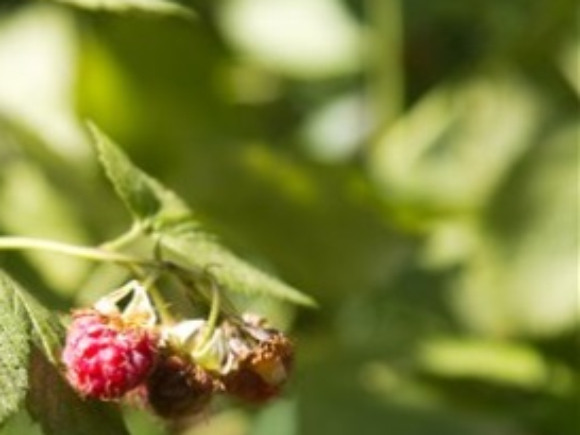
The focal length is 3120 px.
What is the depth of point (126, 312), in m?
0.435
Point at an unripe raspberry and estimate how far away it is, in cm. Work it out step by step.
Location: (107, 355)
Opposite edges: (64, 344), (151, 366)
Size in the image = √((151 − 64)² + (366 − 344)²) = 90 px
Physical size ≈ 1.2 cm
Depth = focal length × physical size / size in the image = 3120 × 1.2 / 90 = 41.6 cm
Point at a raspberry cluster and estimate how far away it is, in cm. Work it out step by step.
Location: (173, 357)
Opposite edges: (64, 346), (290, 368)
Size in the image = √((290 − 64)² + (368 − 346)²) = 227 px
Physical size ≈ 3.1 cm
Depth = focal length × physical size / size in the image = 3120 × 3.1 / 227 = 42.6 cm
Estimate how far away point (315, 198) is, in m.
0.615
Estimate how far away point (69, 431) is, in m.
0.418
